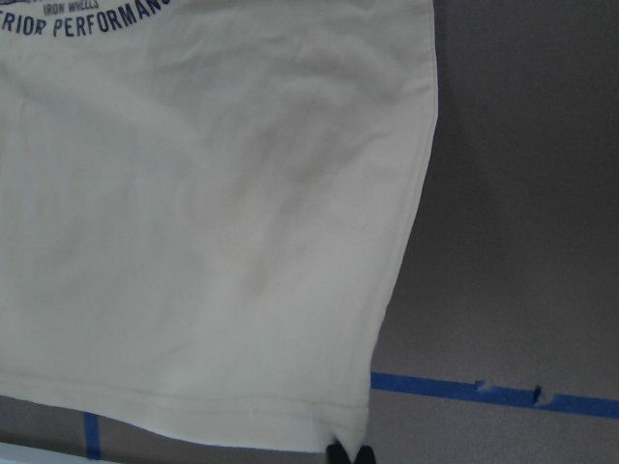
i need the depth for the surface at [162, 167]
9.7 inches
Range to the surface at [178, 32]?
9.4 inches
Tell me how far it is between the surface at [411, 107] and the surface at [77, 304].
8.7 inches
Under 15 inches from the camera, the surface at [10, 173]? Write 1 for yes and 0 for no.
1
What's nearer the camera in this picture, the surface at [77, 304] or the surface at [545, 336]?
The surface at [545, 336]
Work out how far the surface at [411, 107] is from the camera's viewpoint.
8.8 inches
